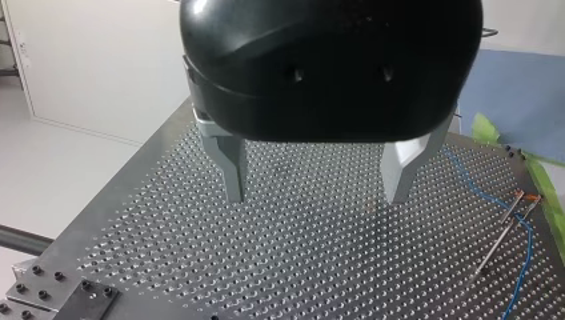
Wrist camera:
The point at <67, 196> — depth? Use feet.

5.2 feet.

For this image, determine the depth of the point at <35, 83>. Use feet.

5.8 feet.

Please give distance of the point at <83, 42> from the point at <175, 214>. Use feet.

4.1 feet.

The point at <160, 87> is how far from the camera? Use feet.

5.3 feet.

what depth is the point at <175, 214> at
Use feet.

2.1 feet.

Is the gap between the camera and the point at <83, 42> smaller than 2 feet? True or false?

False.

